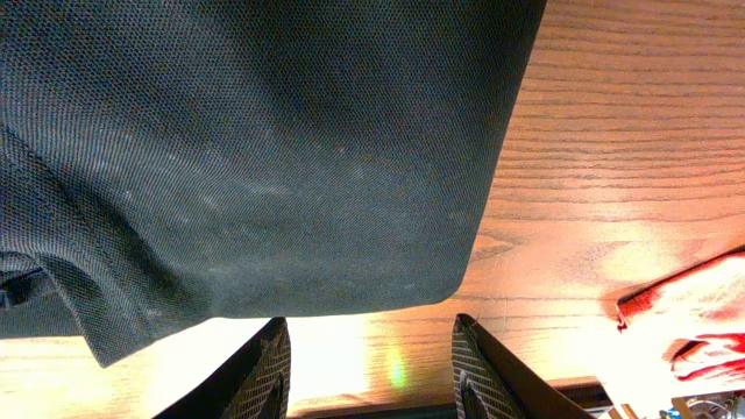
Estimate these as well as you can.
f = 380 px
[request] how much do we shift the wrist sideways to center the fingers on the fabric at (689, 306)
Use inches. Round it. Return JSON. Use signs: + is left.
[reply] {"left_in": -9}
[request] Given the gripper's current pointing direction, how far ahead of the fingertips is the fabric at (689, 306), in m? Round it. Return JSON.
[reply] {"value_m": 0.14}
